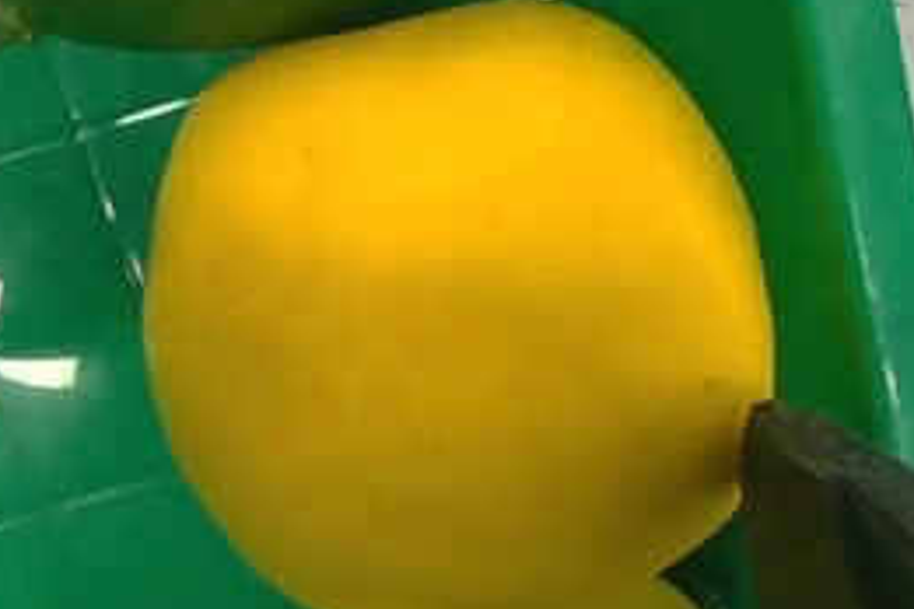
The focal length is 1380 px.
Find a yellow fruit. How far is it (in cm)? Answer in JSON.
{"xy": [460, 302], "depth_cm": 13.9}
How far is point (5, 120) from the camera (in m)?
0.20
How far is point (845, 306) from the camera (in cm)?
15.9
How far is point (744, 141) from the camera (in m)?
0.17
